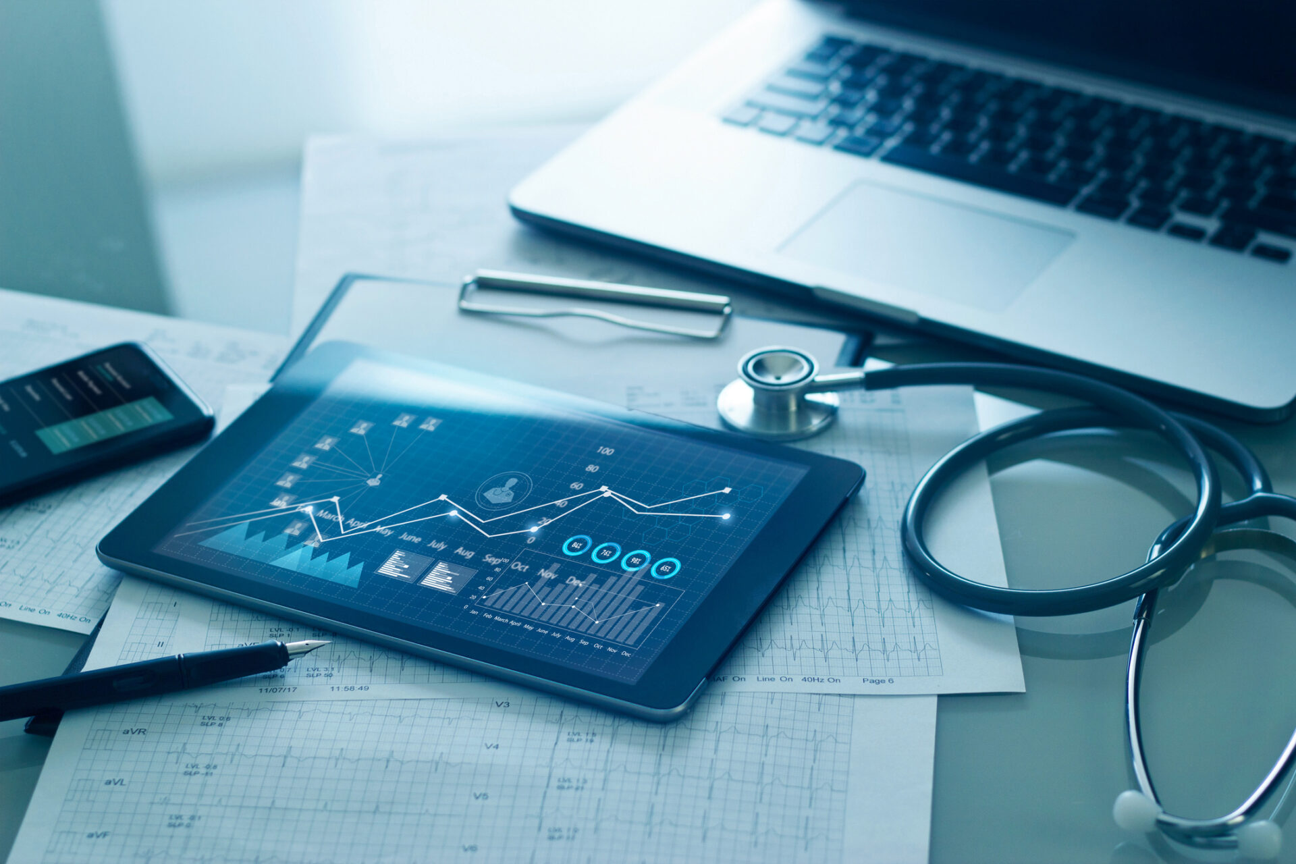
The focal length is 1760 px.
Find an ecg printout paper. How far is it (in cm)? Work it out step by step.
Pixel: (870, 563)
Edges: (842, 393), (912, 692)
Apparent size = sqrt((912 - 842)^2 + (692 - 393)^2) = 307 px
True size ≈ 10.6 cm
Depth = focal length * true size / apparent size = 1760 * 10.6 / 307 = 60.8 cm
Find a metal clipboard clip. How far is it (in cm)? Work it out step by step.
Pixel: (594, 293)
Edges: (459, 287), (731, 314)
Apparent size = sqrt((731 - 459)^2 + (314 - 287)^2) = 273 px
True size ≈ 11.6 cm
Depth = focal length * true size / apparent size = 1760 * 11.6 / 273 = 74.8 cm
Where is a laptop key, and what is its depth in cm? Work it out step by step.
Pixel: (977, 175)
Edges: (887, 152), (1073, 196)
Apparent size = sqrt((1073 - 887)^2 + (196 - 152)^2) = 191 px
True size ≈ 8.4 cm
Depth = focal length * true size / apparent size = 1760 * 8.4 / 191 = 77.4 cm
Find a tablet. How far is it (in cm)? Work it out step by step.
Pixel: (487, 524)
Edges: (156, 493), (798, 559)
Apparent size = sqrt((798 - 156)^2 + (559 - 493)^2) = 645 px
True size ≈ 22.9 cm
Depth = focal length * true size / apparent size = 1760 * 22.9 / 645 = 62.5 cm
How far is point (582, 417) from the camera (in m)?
0.672
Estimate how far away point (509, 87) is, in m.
1.033
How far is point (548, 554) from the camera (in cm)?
61.0
